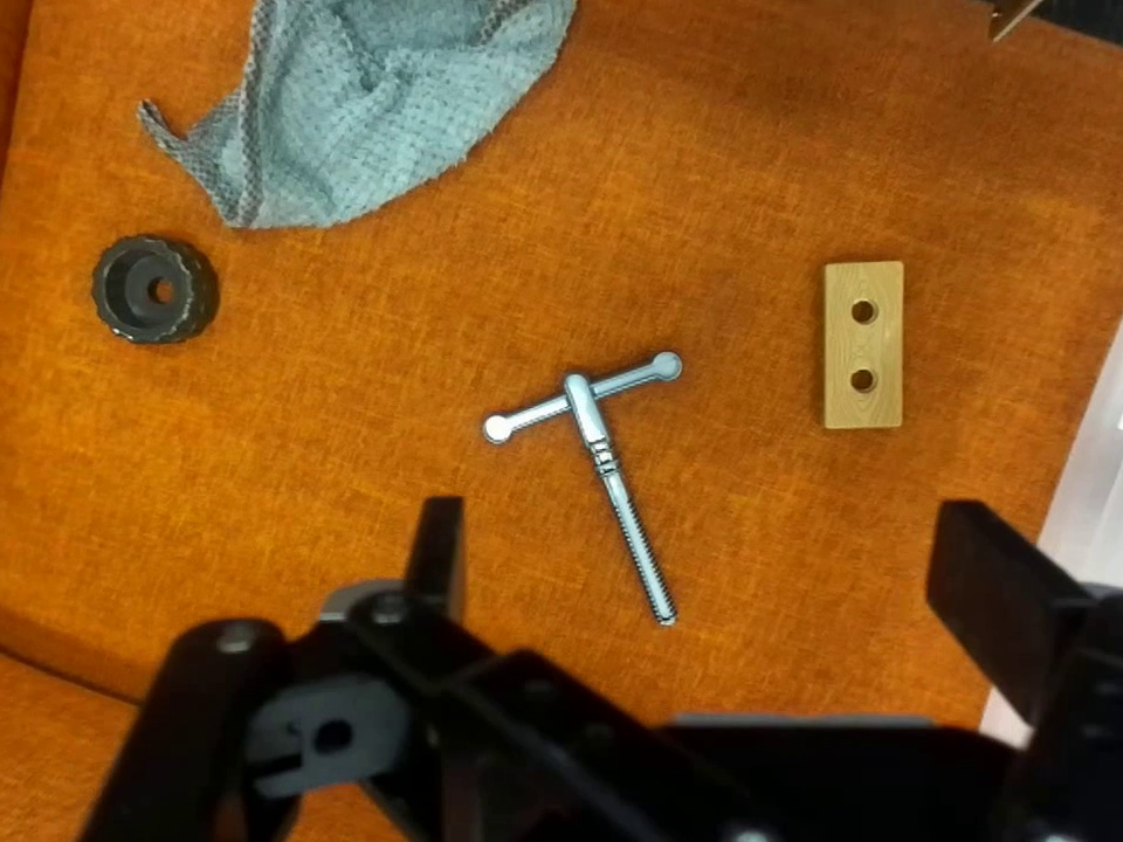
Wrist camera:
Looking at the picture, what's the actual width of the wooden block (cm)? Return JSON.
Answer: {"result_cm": 4.1}
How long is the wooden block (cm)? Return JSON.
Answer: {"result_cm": 8.8}
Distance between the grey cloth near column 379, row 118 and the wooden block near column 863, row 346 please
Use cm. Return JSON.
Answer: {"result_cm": 28.4}
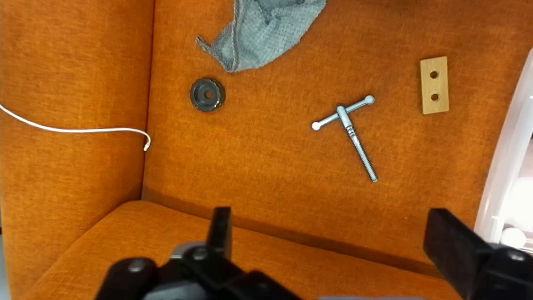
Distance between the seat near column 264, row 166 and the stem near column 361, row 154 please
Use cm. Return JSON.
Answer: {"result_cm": 18.3}
